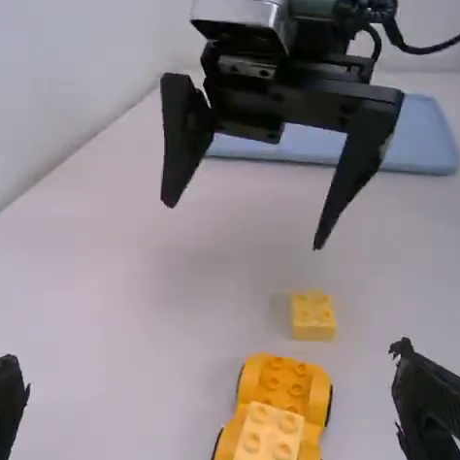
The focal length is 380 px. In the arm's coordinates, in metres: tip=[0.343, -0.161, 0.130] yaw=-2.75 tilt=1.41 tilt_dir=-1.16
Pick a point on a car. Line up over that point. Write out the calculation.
Car: pixel (285, 381)
Going straight down, the gripper lands: below the picture
Offset right in the picture ≈ 0.031 m
Offset up in the picture ≈ 0.089 m
Picture right, in the arm's axes = (cos(yaw), sin(yaw)) = (cos(-2.75), sin(-2.75)) = (-0.924, -0.382)
Picture up, in the arm's axes = (-sin(yaw), cos(yaw)) = (0.382, -0.924)
Move = offset right * picture right + offset up * picture up = 0.031 * (-0.924, -0.382) + 0.089 * (0.382, -0.924) = (0.005, -0.094) m
Target = tip + move = (0.343, -0.161) + (0.005, -0.094) = (0.348, -0.255) m
Length of the move = sqrt(0.005^2 + (-0.094)^2) = 0.094 m
Lined up before the move (within 0.02 m)? 0.094 >= 0.02, so no
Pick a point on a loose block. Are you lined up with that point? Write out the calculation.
Loose block: pixel (314, 316)
Going straight down, the gripper lands: below the picture
Offset right in the picture ≈ 0.063 m
Offset up in the picture ≈ 0.146 m
Picture right, in the arm's axes = (cos(yaw), sin(yaw)) = (cos(-2.75), sin(-2.75)) = (-0.924, -0.382)
Picture up, in the arm's axes = (-sin(yaw), cos(yaw)) = (0.382, -0.924)
Move = offset right * picture right + offset up * picture up = 0.063 * (-0.924, -0.382) + 0.146 * (0.382, -0.924) = (-0.002, -0.159) m
Target = tip + move = (0.343, -0.161) + (-0.002, -0.159) = (0.341, -0.320) m
Length of the move = sqrt((-0.002)^2 + (-0.159)^2) = 0.159 m
Lined up (within 0.02 m)? 0.159 >= 0.02, so no
